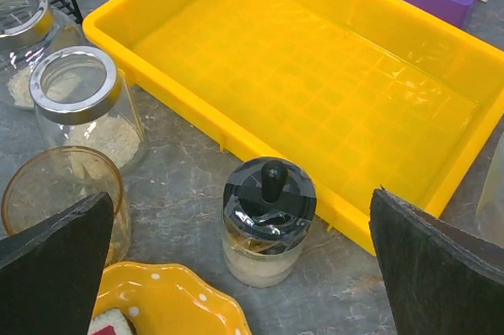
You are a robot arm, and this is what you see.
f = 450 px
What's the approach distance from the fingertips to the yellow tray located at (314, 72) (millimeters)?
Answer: About 295 millimeters
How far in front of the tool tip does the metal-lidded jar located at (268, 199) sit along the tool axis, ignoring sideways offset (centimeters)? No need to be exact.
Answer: About 7 centimeters
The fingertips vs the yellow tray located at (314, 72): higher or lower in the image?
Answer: Lower
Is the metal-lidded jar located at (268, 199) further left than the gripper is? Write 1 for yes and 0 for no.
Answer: 0
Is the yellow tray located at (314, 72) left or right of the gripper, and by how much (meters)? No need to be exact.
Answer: 0.08 meters to the right
